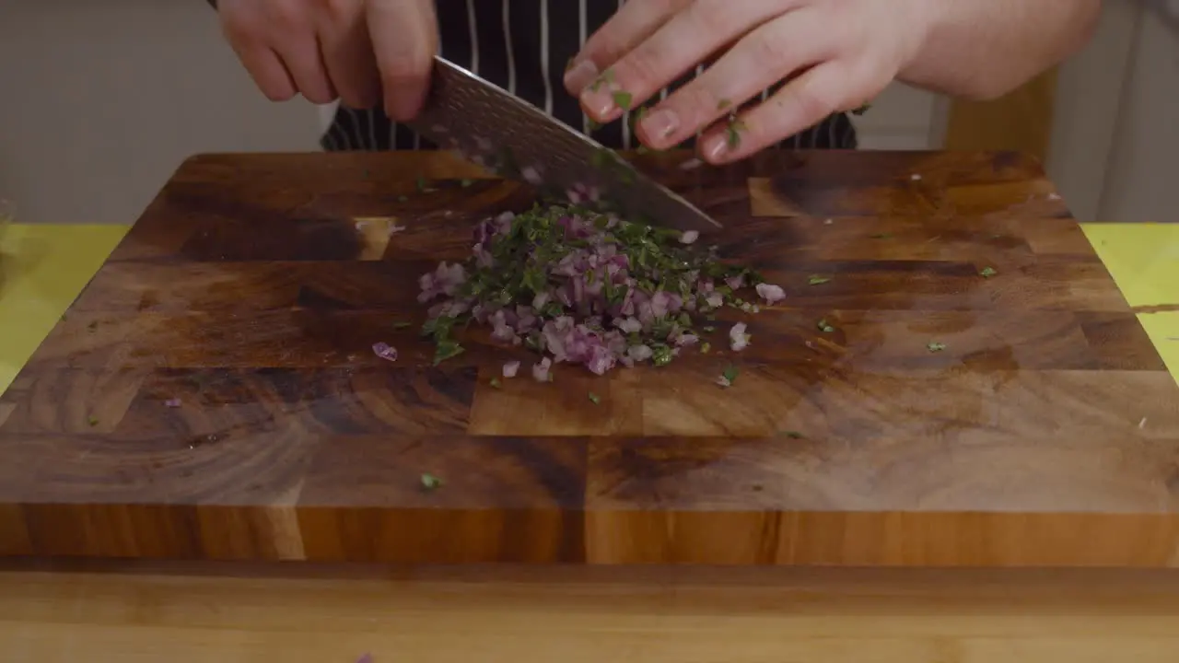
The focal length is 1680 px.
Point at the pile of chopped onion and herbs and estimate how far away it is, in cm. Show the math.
Location: (586, 293)
Edges: (420, 282), (784, 296)
Size in the image = √((784 - 420)² + (296 - 282)²) = 364 px
Actual size ≈ 17.4 cm
Distance = focal length × actual size / size in the image = 1680 × 17.4 / 364 = 80.3 cm
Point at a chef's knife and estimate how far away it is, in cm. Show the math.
Location: (542, 150)
Edges: (428, 96), (718, 227)
Size in the image = √((718 - 428)² + (227 - 96)²) = 318 px
Actual size ≈ 15.8 cm
Distance = focal length × actual size / size in the image = 1680 × 15.8 / 318 = 83.5 cm
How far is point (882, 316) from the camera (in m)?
0.796
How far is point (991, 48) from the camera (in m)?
0.915
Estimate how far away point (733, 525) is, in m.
0.681
